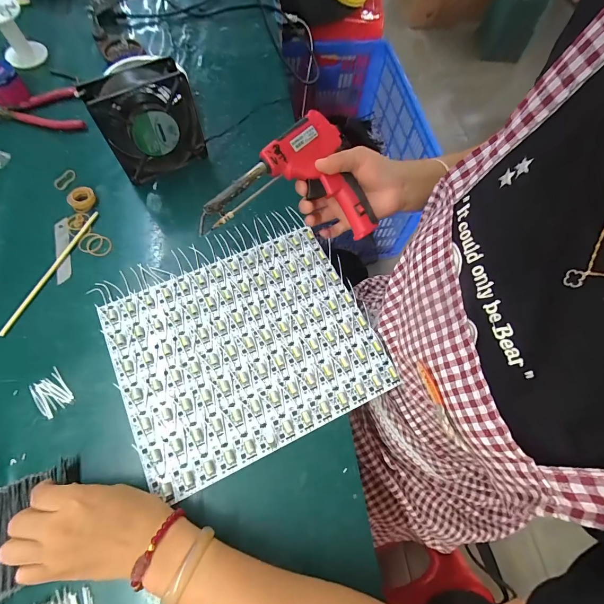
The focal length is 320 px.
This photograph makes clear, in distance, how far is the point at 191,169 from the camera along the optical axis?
0.485 meters

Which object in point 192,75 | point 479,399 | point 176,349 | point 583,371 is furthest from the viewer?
point 192,75

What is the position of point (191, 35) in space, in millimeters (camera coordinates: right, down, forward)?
(-205, -488, 613)

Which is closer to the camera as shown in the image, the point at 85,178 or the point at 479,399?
the point at 479,399

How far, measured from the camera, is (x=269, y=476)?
12.41 inches

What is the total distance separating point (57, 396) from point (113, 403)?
61 millimetres

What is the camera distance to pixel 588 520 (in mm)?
160

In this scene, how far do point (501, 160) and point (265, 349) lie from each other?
0.281 meters

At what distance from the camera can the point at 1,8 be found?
1.674 feet

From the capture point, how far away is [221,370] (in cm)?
36.0

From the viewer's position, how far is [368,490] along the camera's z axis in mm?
425

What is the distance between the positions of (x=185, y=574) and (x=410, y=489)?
306mm

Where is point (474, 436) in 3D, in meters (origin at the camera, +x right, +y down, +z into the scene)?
(0.123, 0.097, 0.220)

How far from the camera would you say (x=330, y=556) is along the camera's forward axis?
28.3 centimetres

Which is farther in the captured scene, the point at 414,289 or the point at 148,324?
the point at 148,324

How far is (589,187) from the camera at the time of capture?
18.1 centimetres

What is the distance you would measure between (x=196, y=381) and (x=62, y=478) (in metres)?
0.152

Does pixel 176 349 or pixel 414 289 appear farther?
pixel 176 349

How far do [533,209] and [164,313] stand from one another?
373mm

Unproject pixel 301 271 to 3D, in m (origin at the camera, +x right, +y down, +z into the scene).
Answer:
(-0.001, -0.038, 0.419)

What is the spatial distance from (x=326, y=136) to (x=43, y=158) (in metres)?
0.424

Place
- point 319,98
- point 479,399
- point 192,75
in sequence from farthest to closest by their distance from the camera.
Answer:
point 319,98 > point 192,75 > point 479,399

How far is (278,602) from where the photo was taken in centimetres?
22.5
